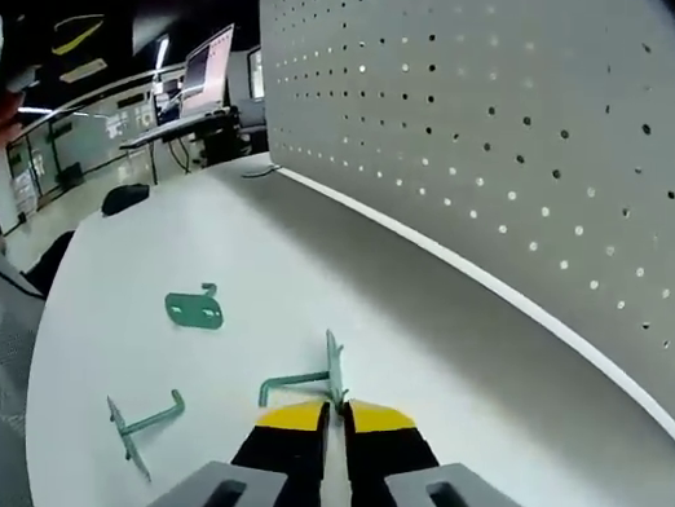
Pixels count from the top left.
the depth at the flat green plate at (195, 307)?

0.154 meters

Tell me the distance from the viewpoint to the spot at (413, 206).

0.232 meters

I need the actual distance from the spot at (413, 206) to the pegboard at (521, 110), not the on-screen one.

0.128 meters

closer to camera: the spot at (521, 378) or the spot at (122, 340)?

the spot at (521, 378)

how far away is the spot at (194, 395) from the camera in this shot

0.118 meters

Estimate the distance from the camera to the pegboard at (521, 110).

0.123 meters

